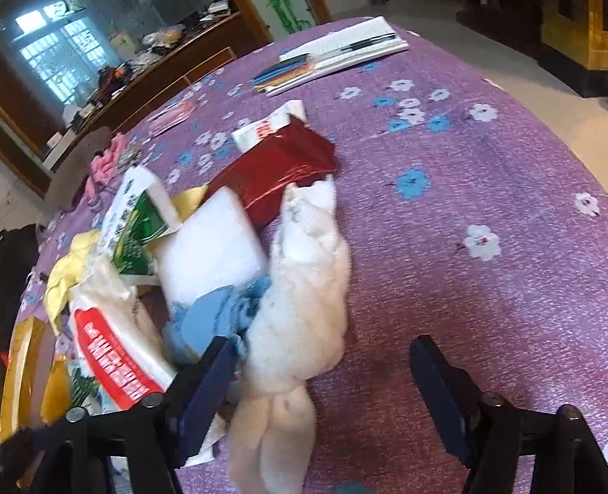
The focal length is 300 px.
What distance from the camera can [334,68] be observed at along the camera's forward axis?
314mm

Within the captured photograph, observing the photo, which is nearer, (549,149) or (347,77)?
(549,149)

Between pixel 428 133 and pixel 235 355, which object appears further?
pixel 428 133

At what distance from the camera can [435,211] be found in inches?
6.32

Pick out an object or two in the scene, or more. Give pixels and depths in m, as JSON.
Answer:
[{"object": "white fluffy cloth", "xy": [303, 298], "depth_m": 0.125}, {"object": "purple flowered tablecloth", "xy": [510, 202], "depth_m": 0.140}, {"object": "blue cloth", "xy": [217, 312], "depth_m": 0.137}, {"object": "red-and-white pack", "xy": [118, 346], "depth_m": 0.125}]

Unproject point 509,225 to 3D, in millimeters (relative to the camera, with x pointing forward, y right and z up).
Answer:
(134, 112, 13)

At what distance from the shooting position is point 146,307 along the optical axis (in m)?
0.22

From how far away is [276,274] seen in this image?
13.4 cm

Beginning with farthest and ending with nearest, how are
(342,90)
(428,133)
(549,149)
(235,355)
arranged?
1. (342,90)
2. (428,133)
3. (549,149)
4. (235,355)

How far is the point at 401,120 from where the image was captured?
0.715 ft

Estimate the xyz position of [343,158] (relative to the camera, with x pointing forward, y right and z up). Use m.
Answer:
(0.219, 0.029, 0.068)

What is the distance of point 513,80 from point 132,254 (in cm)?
193.1

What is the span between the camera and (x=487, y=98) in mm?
191

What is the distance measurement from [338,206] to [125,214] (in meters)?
0.14

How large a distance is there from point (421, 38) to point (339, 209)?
31.7cm

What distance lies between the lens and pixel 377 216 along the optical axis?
0.575ft

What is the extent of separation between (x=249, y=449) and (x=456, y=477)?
9.1 cm

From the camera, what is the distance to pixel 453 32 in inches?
68.57
